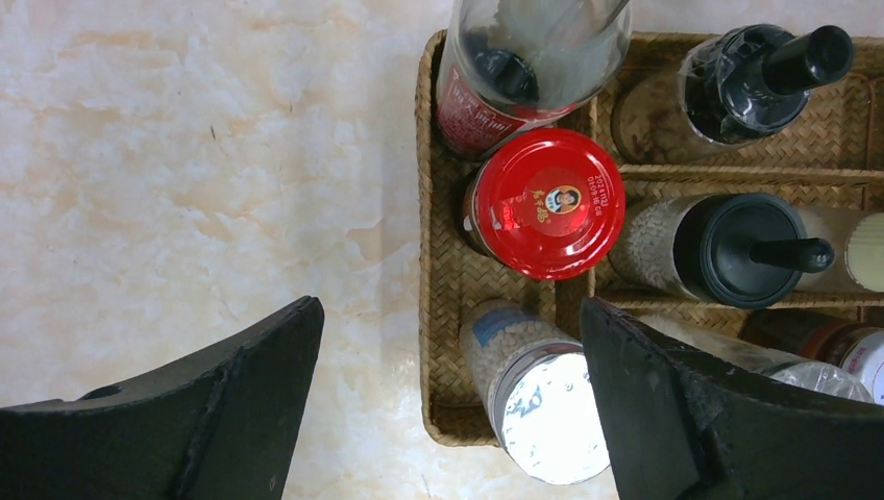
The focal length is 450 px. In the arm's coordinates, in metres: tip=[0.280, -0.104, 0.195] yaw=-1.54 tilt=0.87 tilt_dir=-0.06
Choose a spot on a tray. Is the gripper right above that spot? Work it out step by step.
Tray: at (830, 156)
Going straight down, the gripper lands at: (428, 281)
Error right in the image ~ 0.320 m
Error up in the image ~ 0.093 m
Image right, in the arm's axes = (cos(yaw), sin(yaw)) = (cos(-1.54), sin(-1.54)) = (0.031, -1.000)
Image up, in the arm's axes = (-sin(yaw), cos(yaw)) = (1.000, 0.031)
Move = error right * image right + error up * image up = 0.320 * (0.031, -1.000) + 0.093 * (1.000, 0.031) = (0.103, -0.317) m
Target = tip + move = (0.280, -0.104) + (0.103, -0.317) = (0.383, -0.421) m
Length of the move = sqrt(0.103**2 + (-0.317)**2) = 0.333 m
Lined up (within 0.02 m)? 0.333 >= 0.02, so no
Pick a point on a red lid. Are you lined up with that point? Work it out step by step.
Red lid: at (550, 197)
Going straight down, the gripper lands at: (428, 281)
Error right in the image ~ 0.048 m
Error up in the image ~ 0.043 m
Image right, in the arm's axes = (cos(yaw), sin(yaw)) = (cos(-1.54), sin(-1.54)) = (0.031, -1.000)
Image up, in the arm's axes = (-sin(yaw), cos(yaw)) = (1.000, 0.031)
Move = error right * image right + error up * image up = 0.048 * (0.031, -1.000) + 0.043 * (1.000, 0.031) = (0.044, -0.047) m
Target = tip + move = (0.280, -0.104) + (0.044, -0.047) = (0.324, -0.151) m
Length of the move = sqrt(0.044**2 + (-0.047)**2) = 0.064 m
Lined up (within 0.02 m)? 0.064 >= 0.02, so no
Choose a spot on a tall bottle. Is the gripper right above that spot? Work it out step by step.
Tall bottle: at (732, 96)
Going straight down, the gripper lands at: (428, 281)
Error right in the image ~ 0.152 m
Error up in the image ~ 0.098 m
Image right, in the arm's axes = (cos(yaw), sin(yaw)) = (cos(-1.54), sin(-1.54)) = (0.031, -1.000)
Image up, in the arm's axes = (-sin(yaw), cos(yaw)) = (1.000, 0.031)
Move = error right * image right + error up * image up = 0.152 * (0.031, -1.000) + 0.098 * (1.000, 0.031) = (0.103, -0.149) m
Target = tip + move = (0.280, -0.104) + (0.103, -0.149) = (0.383, -0.253) m
Length of the move = sqrt(0.103**2 + (-0.149)**2) = 0.181 m
Lined up (within 0.02 m)? 0.181 >= 0.02, so no
